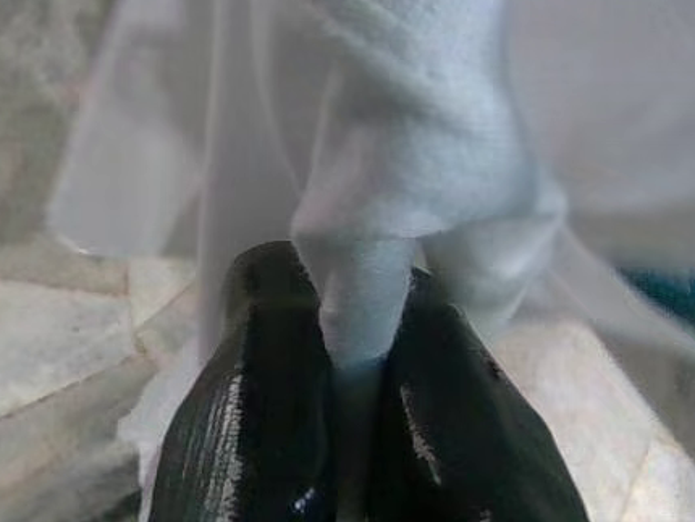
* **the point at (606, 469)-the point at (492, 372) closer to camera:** The point at (492, 372).
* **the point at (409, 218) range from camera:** 0.062 m.
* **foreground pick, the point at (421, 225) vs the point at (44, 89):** The point at (421, 225).
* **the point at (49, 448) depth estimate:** 0.688 m.
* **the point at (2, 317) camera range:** 0.721 m.
